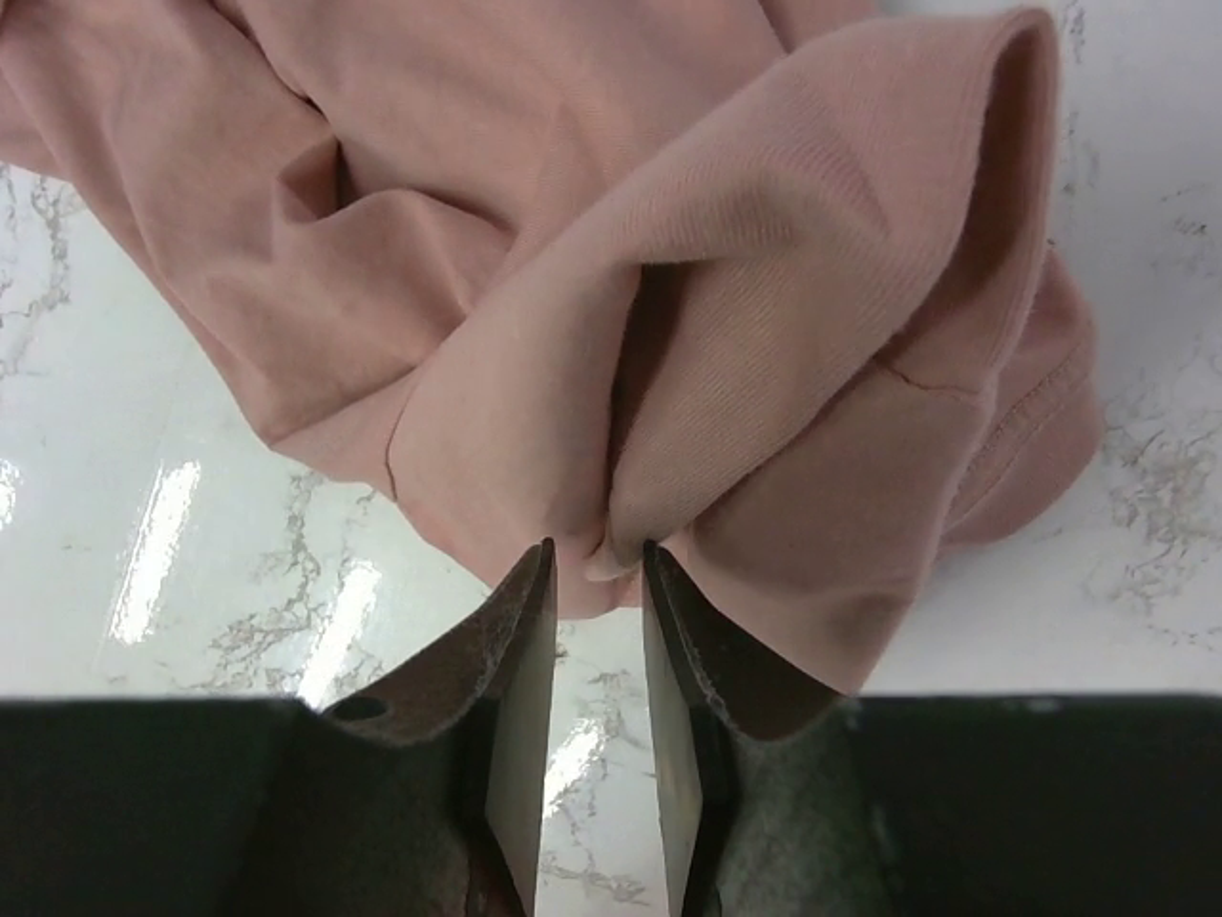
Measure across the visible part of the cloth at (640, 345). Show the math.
Physical span ≈ 24.1 cm
Endpoints: (201, 345), (1091, 345)
Apparent span = 1091 − 201 = 890 px
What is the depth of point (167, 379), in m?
0.26
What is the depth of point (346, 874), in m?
0.05
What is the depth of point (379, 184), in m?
0.20
